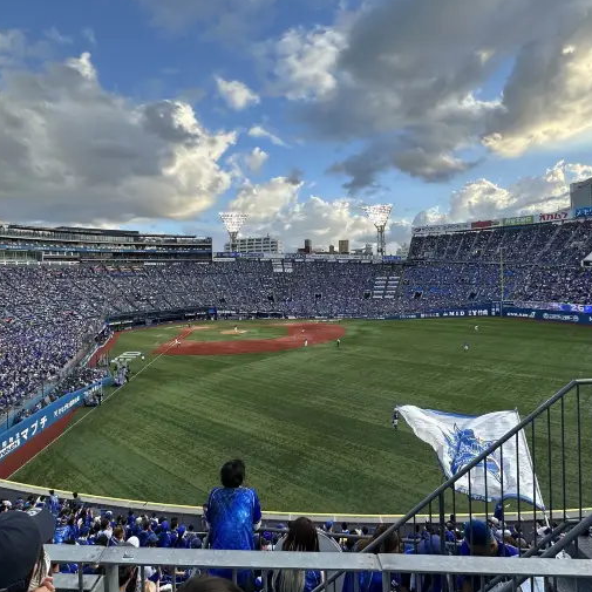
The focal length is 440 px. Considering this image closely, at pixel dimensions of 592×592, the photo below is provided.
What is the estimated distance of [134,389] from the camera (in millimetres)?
27953

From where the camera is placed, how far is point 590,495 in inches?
582

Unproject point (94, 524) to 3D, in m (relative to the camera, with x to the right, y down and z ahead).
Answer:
(-4.85, 5.49, 10.80)

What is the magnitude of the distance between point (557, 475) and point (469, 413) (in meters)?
6.19

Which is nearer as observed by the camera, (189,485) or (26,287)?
(189,485)

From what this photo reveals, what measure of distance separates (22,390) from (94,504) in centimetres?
1218

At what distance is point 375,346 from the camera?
4126 centimetres

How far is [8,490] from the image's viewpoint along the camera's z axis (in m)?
14.7

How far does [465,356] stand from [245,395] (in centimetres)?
1838

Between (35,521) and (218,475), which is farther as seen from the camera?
(218,475)

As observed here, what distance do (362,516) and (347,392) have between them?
13475 millimetres

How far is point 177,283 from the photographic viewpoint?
245 feet

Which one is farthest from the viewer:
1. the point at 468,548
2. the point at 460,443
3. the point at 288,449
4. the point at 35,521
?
the point at 288,449

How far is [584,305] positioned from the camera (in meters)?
51.9

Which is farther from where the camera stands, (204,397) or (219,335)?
(219,335)

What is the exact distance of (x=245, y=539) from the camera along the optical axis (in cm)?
453

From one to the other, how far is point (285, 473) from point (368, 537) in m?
11.7

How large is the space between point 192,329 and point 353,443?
39386 mm

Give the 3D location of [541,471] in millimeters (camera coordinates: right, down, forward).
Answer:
(8691, 6232, 16156)

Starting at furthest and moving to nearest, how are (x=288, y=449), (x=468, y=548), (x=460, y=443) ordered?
(x=288, y=449)
(x=460, y=443)
(x=468, y=548)

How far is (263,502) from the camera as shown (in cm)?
1486

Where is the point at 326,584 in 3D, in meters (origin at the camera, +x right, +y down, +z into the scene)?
(0.18, 1.75, 2.77)

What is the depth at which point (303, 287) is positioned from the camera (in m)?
78.9
